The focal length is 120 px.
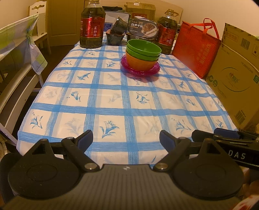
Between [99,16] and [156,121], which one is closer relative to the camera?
[156,121]

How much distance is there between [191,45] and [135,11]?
119.7cm

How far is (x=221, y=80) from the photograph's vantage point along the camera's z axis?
0.50 metres

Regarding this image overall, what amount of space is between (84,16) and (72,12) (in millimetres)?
1470

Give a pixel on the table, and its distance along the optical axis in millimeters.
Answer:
(113, 100), 398 millimeters

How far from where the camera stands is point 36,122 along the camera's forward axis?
0.28 metres

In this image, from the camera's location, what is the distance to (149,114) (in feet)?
1.24

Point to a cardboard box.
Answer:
(234, 77)

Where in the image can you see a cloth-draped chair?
(19, 40)

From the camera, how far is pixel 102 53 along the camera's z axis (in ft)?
2.13

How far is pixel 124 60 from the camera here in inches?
20.85

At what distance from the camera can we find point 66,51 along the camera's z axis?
166.2 cm

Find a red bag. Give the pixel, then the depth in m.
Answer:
(196, 48), 0.618 m

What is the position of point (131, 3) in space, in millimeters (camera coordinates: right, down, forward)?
(79, -1403, 1292)

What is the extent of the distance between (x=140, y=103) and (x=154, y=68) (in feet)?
0.71

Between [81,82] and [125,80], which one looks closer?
[81,82]

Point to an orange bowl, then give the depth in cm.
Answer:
(141, 63), 46.1 cm

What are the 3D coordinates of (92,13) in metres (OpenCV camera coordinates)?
(-0.194, -0.518, 0.546)

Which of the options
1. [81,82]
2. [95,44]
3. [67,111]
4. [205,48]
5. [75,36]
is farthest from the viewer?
[75,36]

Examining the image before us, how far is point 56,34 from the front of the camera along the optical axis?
1.68 meters

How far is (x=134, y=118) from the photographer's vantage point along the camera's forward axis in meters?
0.36

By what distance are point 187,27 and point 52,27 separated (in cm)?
215.6
